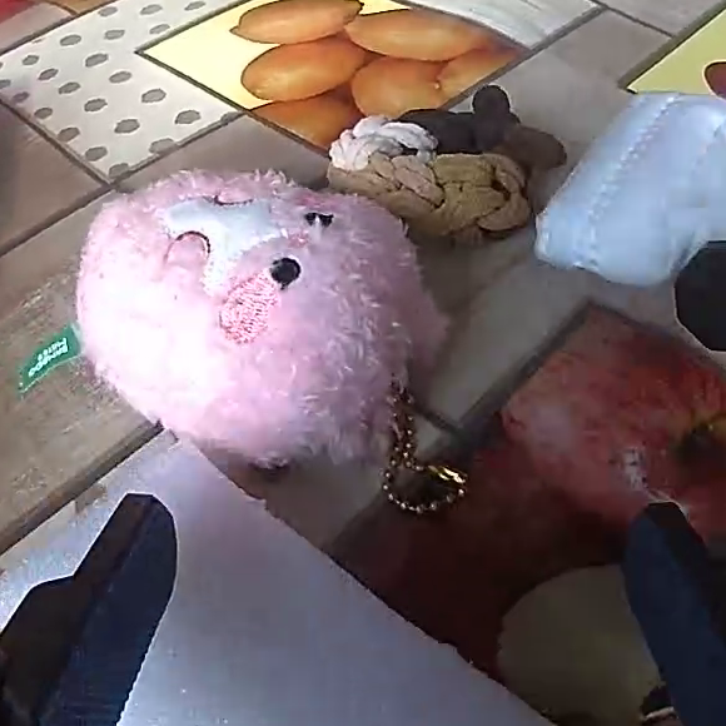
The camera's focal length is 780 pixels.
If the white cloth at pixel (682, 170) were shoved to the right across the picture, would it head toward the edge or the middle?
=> the edge
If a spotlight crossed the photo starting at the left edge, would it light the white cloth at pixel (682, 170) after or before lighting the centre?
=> after
